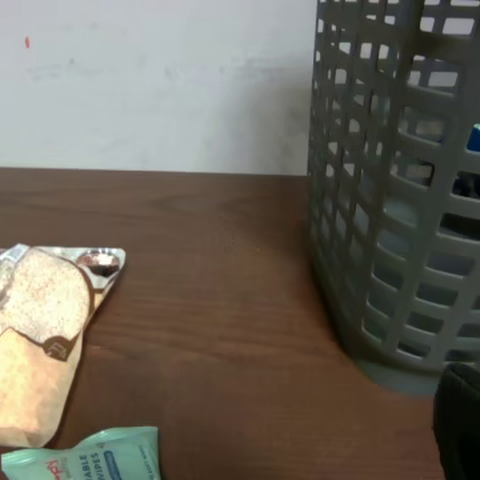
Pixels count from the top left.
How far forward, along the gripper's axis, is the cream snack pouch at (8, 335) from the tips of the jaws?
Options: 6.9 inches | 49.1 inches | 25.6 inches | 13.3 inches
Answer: 6.9 inches
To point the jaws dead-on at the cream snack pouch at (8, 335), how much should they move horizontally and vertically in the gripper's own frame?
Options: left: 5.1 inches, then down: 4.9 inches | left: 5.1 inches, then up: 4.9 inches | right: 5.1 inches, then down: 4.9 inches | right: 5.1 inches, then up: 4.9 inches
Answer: left: 5.1 inches, then down: 4.9 inches
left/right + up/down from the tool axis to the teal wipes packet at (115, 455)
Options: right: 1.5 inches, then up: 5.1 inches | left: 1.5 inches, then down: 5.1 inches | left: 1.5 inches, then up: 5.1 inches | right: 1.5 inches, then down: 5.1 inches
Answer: left: 1.5 inches, then down: 5.1 inches
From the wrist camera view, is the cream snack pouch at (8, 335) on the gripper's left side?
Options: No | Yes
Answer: Yes
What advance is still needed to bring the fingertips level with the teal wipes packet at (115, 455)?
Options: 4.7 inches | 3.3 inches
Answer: 3.3 inches
